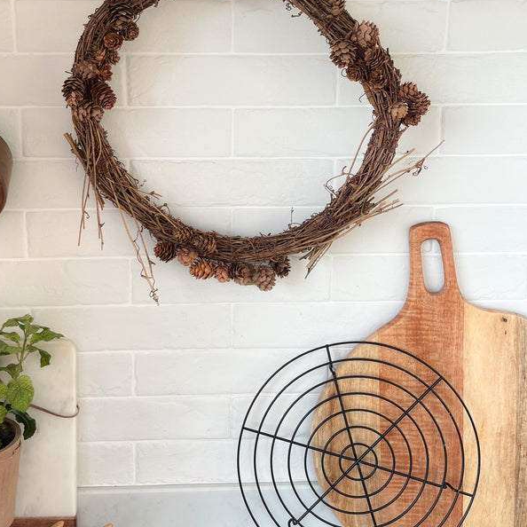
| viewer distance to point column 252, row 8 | 1.19m |
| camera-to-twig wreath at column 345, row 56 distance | 1.13m |
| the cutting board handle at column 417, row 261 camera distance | 1.25m |
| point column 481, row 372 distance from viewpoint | 1.26m |
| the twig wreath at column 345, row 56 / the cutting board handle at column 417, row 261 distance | 0.28m |
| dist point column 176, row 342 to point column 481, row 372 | 0.38m |
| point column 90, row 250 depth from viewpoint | 1.24m |
